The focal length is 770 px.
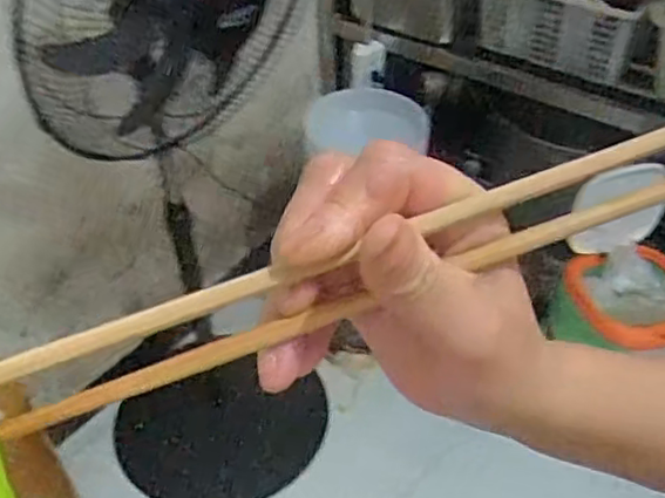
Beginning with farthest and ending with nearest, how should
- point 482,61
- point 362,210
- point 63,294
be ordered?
point 482,61
point 63,294
point 362,210

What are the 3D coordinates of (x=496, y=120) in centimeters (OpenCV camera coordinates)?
(40.1, -31.1, 186.4)

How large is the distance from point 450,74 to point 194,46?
0.805 meters

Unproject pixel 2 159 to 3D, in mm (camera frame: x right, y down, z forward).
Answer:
(-578, -154, 1397)

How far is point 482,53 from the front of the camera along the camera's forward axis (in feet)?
5.613

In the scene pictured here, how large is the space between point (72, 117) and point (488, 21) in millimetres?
1088

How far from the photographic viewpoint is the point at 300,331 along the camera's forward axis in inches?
9.36

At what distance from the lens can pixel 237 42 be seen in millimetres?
1195

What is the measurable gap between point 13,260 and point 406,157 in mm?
1354

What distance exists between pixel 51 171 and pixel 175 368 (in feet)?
4.331

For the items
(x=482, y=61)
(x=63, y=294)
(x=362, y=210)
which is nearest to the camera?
(x=362, y=210)

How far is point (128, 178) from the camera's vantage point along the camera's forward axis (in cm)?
155.3

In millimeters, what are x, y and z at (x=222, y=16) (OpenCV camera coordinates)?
(-159, -338, 1155)

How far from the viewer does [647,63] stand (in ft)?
5.421

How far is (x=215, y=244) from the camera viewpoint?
5.540 ft

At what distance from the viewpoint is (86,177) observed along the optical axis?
150.1 cm

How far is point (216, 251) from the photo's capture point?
1705 mm

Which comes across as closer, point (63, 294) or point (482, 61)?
point (63, 294)

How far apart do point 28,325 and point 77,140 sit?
64.7 centimetres

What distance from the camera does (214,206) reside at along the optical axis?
1538 mm

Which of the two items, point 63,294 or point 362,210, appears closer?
point 362,210

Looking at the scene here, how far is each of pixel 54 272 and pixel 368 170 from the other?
1.381 meters

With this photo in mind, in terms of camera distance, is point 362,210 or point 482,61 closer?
point 362,210
